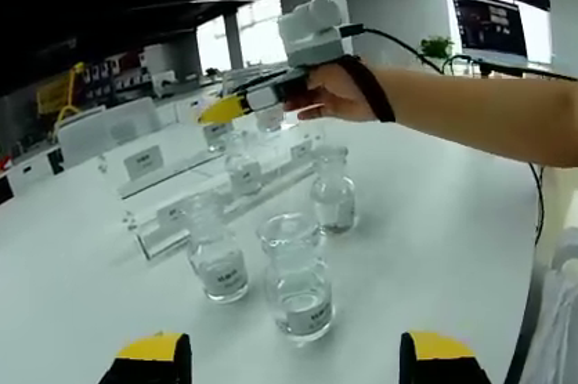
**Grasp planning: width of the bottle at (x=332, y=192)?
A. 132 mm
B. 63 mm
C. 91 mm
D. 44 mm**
D. 44 mm

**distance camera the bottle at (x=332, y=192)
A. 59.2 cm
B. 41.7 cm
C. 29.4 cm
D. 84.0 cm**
C. 29.4 cm

